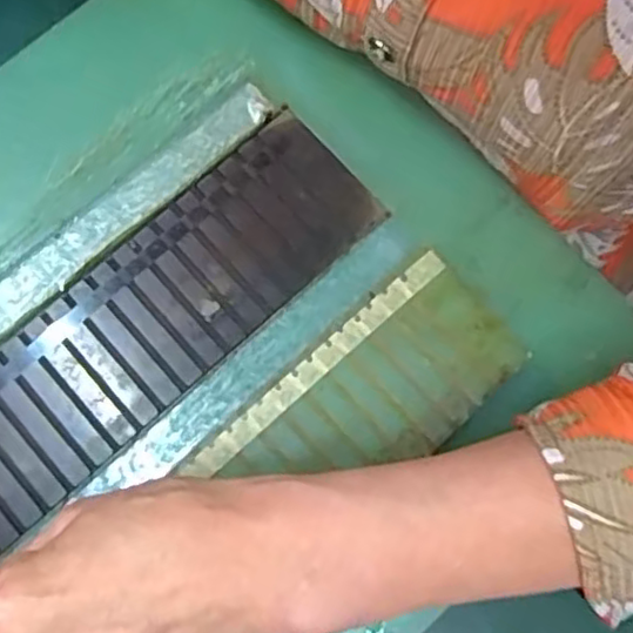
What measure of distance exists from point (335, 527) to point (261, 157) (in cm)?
16.6

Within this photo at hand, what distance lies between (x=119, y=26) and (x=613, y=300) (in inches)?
9.85

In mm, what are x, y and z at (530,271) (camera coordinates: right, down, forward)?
(92, -20, 338)

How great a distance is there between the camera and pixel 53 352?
31.0cm

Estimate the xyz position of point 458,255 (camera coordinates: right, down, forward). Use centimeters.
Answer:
(6.1, -2.7, 33.5)

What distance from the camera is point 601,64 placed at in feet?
0.763

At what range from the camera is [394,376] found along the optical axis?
0.317 m

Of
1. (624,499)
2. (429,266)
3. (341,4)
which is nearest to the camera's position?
(624,499)

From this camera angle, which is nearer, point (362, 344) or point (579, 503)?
point (579, 503)

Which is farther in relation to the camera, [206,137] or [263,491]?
[206,137]

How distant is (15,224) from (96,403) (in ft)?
0.282

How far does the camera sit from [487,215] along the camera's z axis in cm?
34.2

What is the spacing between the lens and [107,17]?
33.6 centimetres

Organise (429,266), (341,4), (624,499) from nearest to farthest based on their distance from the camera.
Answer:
(624,499) < (341,4) < (429,266)

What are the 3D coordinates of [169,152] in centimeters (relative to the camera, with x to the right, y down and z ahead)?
(-6.6, -7.3, 32.9)

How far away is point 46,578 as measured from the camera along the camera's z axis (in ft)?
0.758

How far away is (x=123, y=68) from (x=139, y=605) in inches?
8.90

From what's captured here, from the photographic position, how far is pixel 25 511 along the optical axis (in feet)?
0.977

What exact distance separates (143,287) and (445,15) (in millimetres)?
159

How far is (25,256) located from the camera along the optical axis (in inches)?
12.42

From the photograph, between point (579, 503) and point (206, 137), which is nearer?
point (579, 503)

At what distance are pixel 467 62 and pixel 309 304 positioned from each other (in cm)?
11.7

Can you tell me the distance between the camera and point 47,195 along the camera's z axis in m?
0.321
